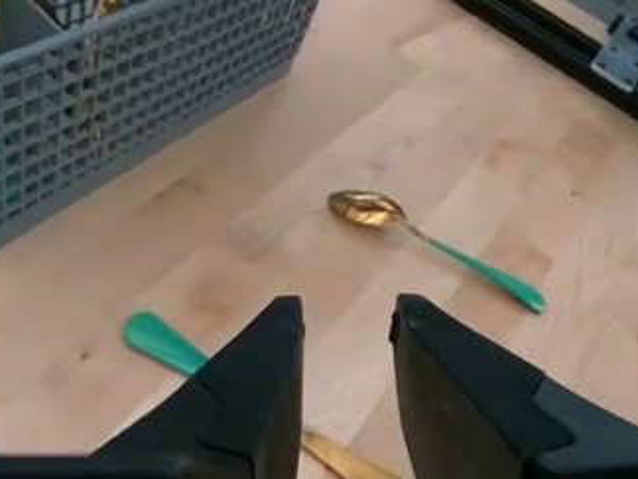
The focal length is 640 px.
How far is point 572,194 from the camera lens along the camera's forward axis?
0.55m

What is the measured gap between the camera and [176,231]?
0.39 meters

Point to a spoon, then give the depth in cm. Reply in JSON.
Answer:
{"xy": [418, 237], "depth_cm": 45.6}

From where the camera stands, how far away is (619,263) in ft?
1.68

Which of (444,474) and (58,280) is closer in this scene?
(444,474)

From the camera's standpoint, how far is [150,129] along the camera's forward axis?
0.40 metres

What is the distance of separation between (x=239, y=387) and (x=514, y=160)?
0.52 meters

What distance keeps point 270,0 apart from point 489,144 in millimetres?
239

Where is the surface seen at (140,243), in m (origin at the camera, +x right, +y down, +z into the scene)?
(-0.106, 0.002, 0.376)

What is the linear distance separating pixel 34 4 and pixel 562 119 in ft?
1.63

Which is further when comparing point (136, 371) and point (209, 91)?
point (209, 91)

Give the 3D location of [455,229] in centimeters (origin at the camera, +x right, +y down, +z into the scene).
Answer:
(10.0, -0.8, 47.4)

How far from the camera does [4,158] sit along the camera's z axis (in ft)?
0.97

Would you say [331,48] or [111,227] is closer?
[111,227]

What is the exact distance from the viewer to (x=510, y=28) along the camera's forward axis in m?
0.69

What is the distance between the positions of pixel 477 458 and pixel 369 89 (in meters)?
0.50

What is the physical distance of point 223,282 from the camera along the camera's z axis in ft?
1.24

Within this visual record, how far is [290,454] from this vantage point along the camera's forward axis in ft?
0.28
